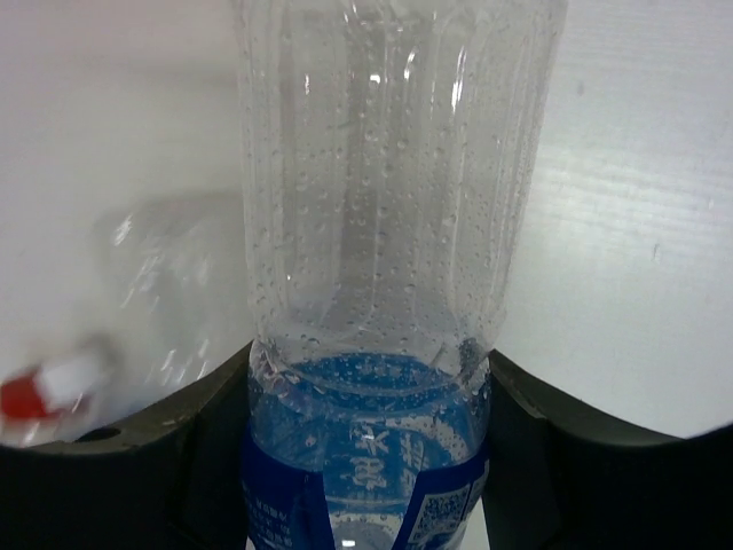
Can you tell how much farther the camera is from the surface at [78, 40] than from the surface at [328, 486]?
Options: 13.9 cm | 27.6 cm | 3.5 cm | 7.0 cm
13.9 cm
depth of the surface at [277, 131]
Options: 30.6 cm | 21.8 cm
21.8 cm
camera to the surface at [291, 274] longer than camera to the surface at [494, 116]?
Options: Yes | No
Yes
Please verify whether the lens is less than 10 cm from the held bottle at [389, 229].
Options: No | Yes
No
Find out if the surface at [577, 225] is farther than 9.3 cm from the camera
Options: No | Yes
Yes
I want to know how far the surface at [616, 172] is from the camera.
Options: 6.3 cm | 11.1 cm | 34.9 cm | 19.7 cm
19.7 cm
